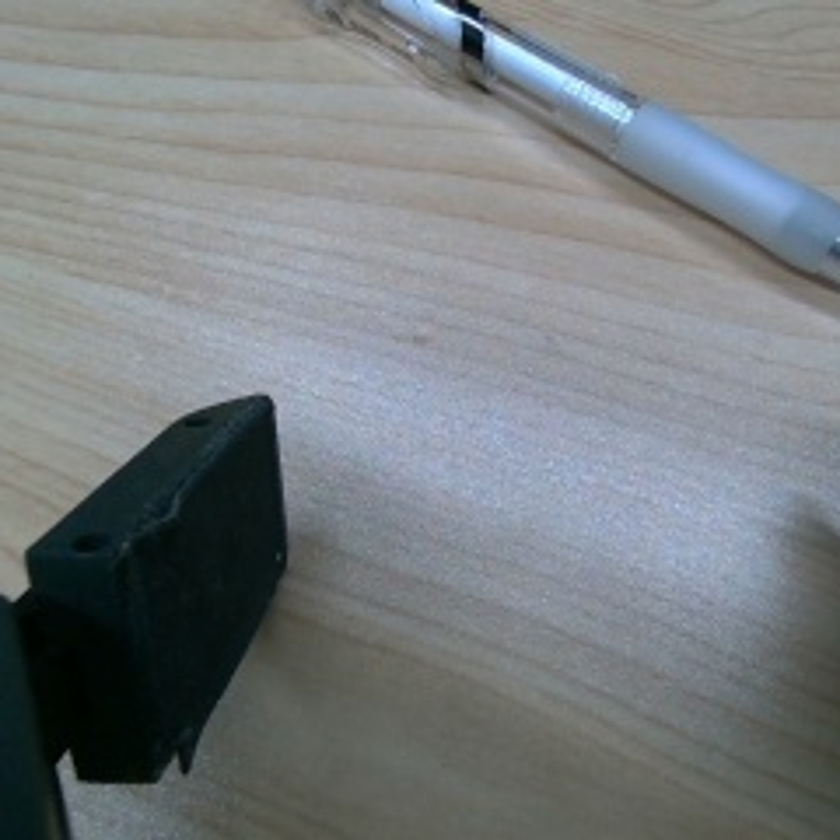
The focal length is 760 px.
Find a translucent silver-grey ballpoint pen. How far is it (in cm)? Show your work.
Pixel: (645, 148)
Opposite edges: (612, 159), (645, 98)
Size in the image = sqrt((645 - 612)**2 + (159 - 98)**2) = 69 px
Actual size ~ 1.1 cm
Distance from the camera = focal length * actual size / size in the image = 760 * 1.1 / 69 = 12.1 cm
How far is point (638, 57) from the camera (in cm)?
14.9
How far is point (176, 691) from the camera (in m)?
0.064
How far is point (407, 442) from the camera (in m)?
0.110
